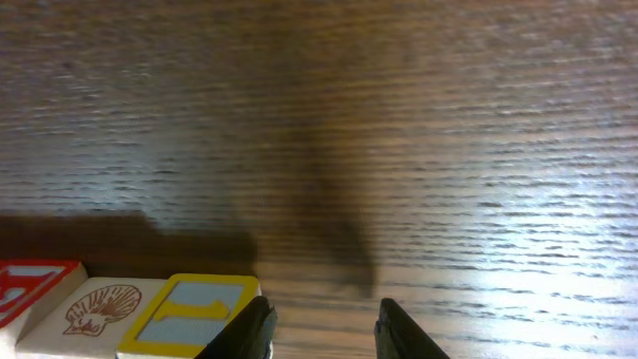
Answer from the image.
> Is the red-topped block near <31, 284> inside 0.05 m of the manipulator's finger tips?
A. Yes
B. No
B
